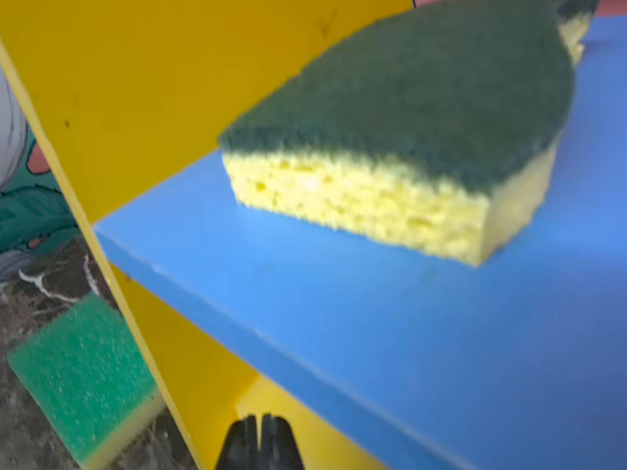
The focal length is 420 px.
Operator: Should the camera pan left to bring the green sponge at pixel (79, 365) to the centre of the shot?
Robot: yes
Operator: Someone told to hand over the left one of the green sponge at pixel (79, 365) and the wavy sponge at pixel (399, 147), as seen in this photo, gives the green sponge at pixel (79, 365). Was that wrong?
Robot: no
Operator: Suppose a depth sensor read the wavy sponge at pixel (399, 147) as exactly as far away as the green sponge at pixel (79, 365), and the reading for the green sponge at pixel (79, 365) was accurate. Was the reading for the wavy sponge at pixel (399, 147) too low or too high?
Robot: too high
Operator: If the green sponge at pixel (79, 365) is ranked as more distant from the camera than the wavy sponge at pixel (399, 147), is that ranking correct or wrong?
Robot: correct
